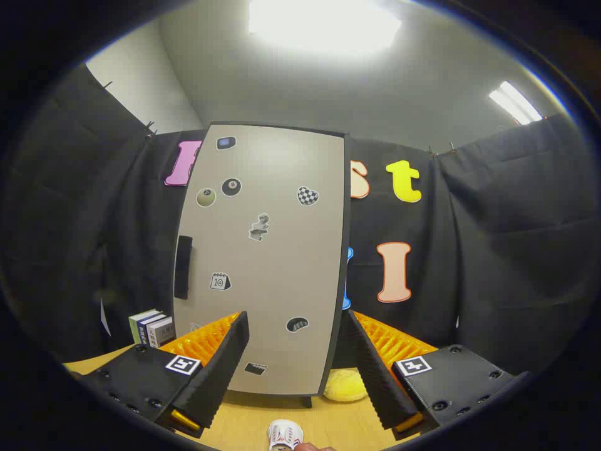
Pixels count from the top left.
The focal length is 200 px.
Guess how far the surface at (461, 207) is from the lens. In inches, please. 28.2 in from the camera.
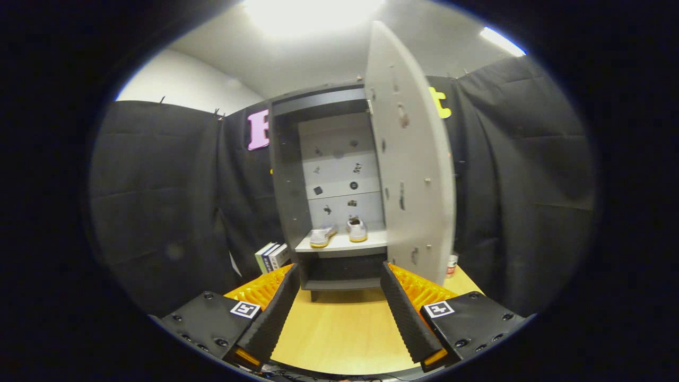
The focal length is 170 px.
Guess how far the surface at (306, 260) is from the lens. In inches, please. 25.5 in from the camera.
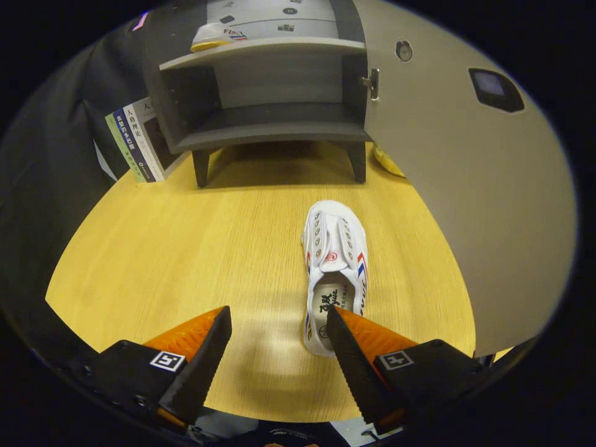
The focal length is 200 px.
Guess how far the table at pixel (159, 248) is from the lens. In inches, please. 11.4 in from the camera.
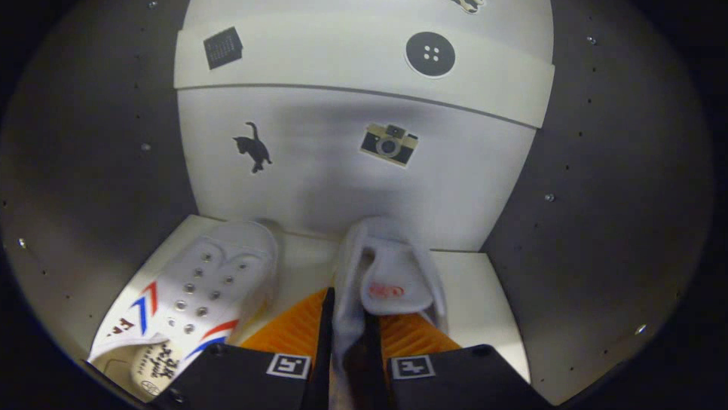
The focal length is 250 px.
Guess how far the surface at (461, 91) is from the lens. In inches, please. 6.4 in from the camera.
